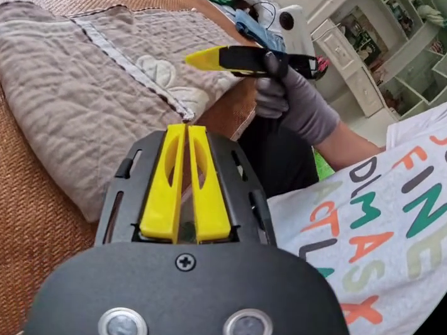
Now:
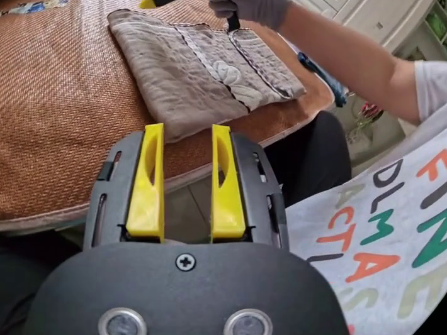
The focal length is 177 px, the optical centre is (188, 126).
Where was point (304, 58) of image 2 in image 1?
[243, 28]
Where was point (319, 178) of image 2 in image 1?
[284, 167]
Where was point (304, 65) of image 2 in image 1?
[244, 34]
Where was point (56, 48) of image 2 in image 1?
out of view
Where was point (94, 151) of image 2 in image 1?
[12, 268]
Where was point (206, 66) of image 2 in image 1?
[126, 67]
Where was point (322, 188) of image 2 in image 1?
[289, 178]
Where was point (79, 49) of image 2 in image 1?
out of view
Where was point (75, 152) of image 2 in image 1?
out of view
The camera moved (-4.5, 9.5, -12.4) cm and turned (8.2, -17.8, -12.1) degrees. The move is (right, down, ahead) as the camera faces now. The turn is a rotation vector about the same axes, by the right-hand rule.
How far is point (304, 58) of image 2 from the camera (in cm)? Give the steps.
Match in image 1: (243, 28)
Lens distortion: too large to triangulate
Depth ≈ 96.9 cm
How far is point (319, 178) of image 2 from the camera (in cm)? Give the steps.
Match in image 1: (284, 167)
Lens distortion: too large to triangulate
Depth ≈ 49.4 cm
